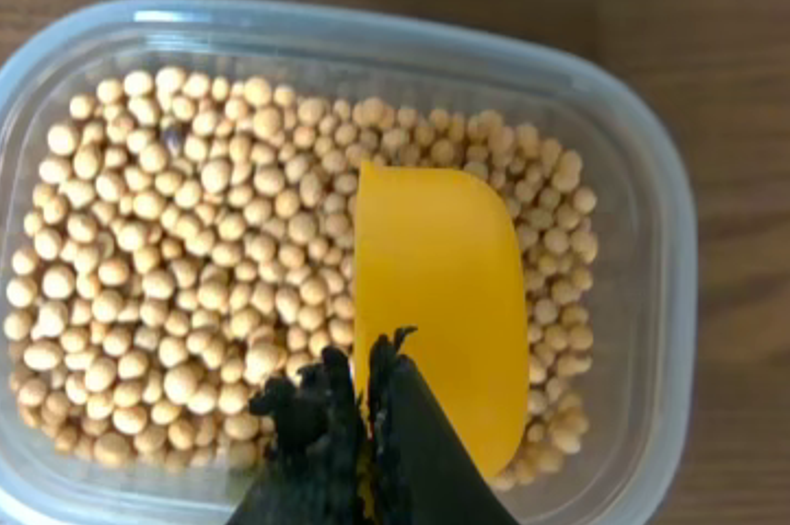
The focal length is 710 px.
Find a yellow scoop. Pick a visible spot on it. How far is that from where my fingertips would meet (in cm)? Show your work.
Where the fingertips would meet: at (339, 427), depth ≈ 9.5 cm
Yellow scoop: at (438, 272), depth ≈ 12.0 cm
Forward = object depth - fingertip depth = 12.0 - 9.5 = 2.5 cm
Right of the fingertips ≈ 1.7 cm
Down from the fingertips ≈ -1.7 cm
Straight-line distance = √(forward² + right² + down²) = √(2.5² + 1.7² + (-1.7)²) = 3.5 cm
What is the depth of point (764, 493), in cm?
22.5
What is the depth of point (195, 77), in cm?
16.7
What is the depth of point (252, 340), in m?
0.17
